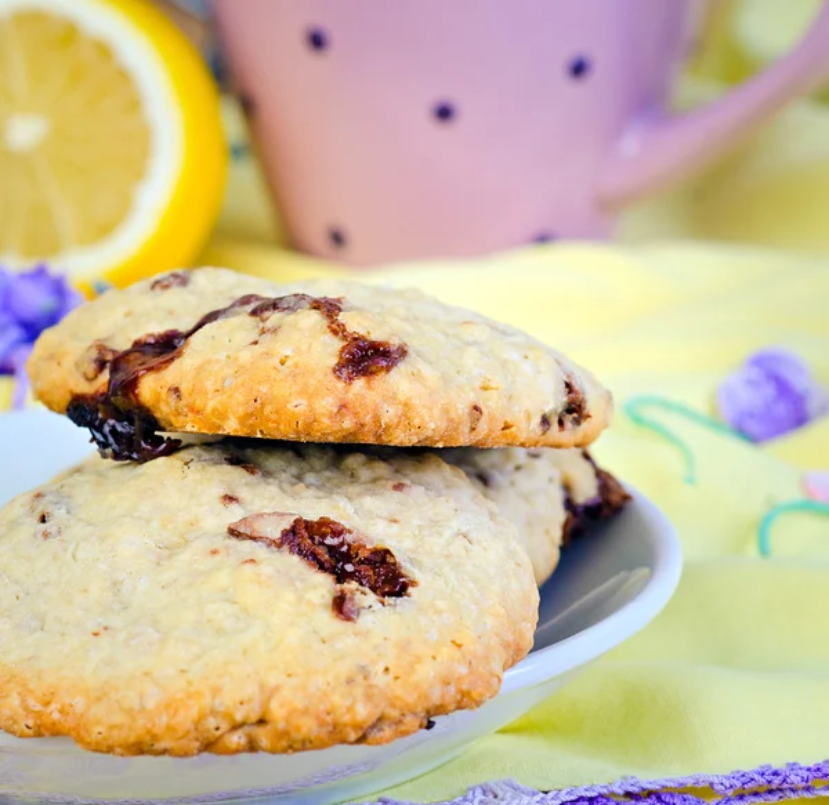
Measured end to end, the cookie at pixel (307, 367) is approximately 74 mm.
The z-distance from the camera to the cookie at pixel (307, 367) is 212 mm.
